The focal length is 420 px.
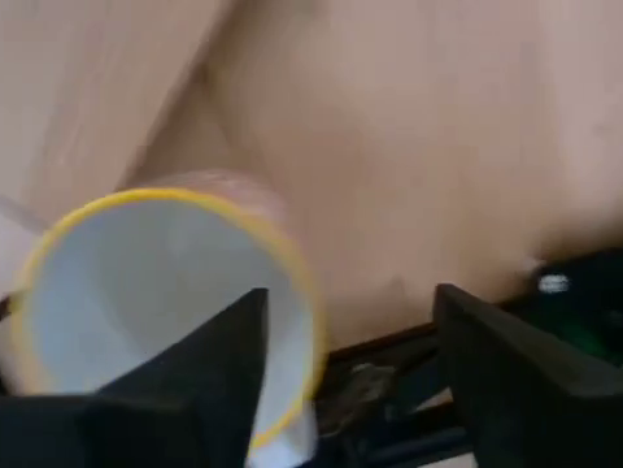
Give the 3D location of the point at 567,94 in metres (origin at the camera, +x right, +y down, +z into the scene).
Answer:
(0.123, -0.067, 0.200)

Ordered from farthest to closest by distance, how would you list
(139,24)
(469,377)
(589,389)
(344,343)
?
(344,343)
(139,24)
(469,377)
(589,389)

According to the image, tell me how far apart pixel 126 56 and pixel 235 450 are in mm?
147

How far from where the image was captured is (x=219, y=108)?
0.207m

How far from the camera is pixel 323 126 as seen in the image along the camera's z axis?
0.208 meters

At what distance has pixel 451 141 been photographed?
0.683 ft

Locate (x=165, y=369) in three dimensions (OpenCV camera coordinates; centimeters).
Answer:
(-2.2, 2.1, 6.4)

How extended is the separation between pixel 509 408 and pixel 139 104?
15.8 centimetres

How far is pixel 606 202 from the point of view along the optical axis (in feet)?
0.704

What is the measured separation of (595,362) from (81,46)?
0.184 m

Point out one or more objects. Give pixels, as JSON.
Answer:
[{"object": "yellow-rimmed mug", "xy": [162, 306]}]

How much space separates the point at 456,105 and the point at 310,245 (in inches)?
3.97

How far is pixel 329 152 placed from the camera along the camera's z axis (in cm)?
21.2

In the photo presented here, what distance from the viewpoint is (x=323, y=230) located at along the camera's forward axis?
0.735 feet

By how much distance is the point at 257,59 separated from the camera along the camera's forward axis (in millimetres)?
200

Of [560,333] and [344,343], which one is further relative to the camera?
[344,343]

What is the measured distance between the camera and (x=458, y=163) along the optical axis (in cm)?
21.1

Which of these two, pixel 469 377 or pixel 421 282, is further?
pixel 421 282
